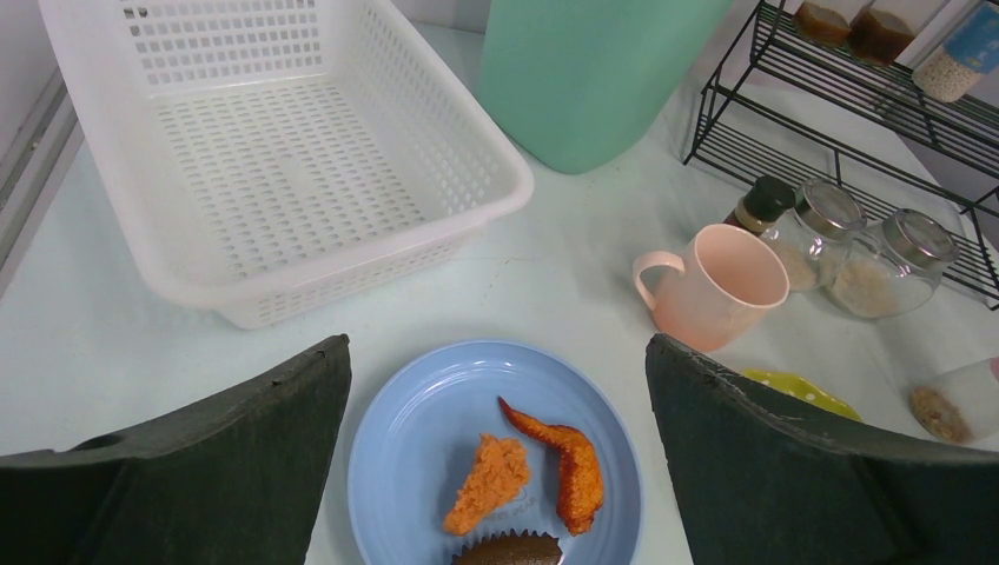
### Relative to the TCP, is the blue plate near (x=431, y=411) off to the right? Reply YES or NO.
NO

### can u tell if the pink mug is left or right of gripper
Right

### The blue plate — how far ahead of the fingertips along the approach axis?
Approx. 83 mm

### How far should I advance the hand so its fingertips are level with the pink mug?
Approx. 162 mm

